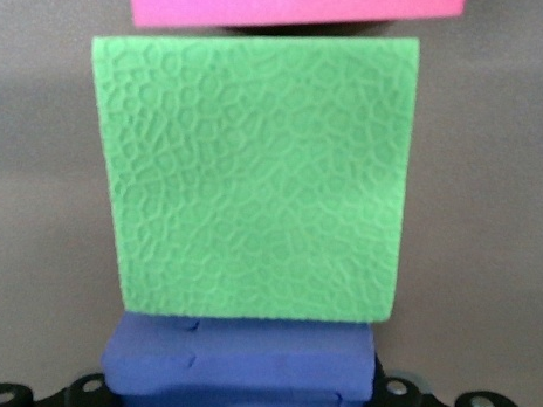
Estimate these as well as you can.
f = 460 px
Of the point at (455, 247) and the green block @ (258, 177), the more remote from the camera is the point at (455, 247).
The scene depth at the point at (128, 32) is 14 centimetres.
Relative to the camera, the purple block @ (239, 360) sits at a depth of 10 centimetres.
Between the point at (533, 233) and the point at (156, 47), the one that comes first in depth is the point at (156, 47).
The range from the camera to the point at (47, 359) is 19 centimetres.
